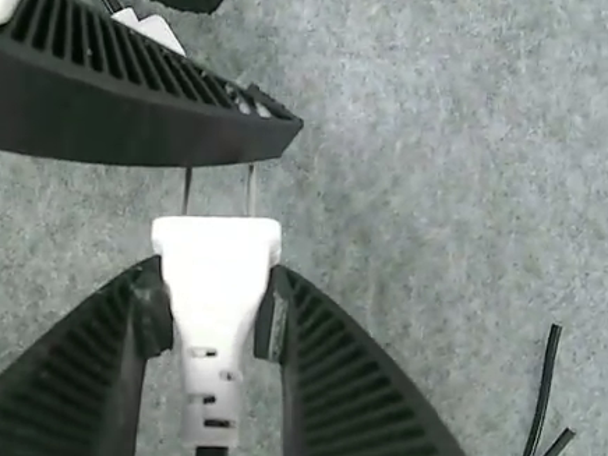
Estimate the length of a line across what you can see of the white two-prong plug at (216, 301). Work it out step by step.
Real size ~ 4.7 cm
Opposite edges: (216, 216), (216, 444)
Size in pixels = 444 - 216 = 228 px
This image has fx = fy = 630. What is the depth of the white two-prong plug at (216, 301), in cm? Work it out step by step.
Depth = focal length * real size / size in pixels = 630 * 4.7 / 228 = 13.0 cm
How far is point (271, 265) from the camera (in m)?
0.13
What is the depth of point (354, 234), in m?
0.31
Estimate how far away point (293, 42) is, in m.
0.29
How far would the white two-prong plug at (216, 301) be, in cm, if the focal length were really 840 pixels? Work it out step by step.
Depth = focal length * real size / size in pixels = 840 * 4.7 / 228 = 17.3 cm
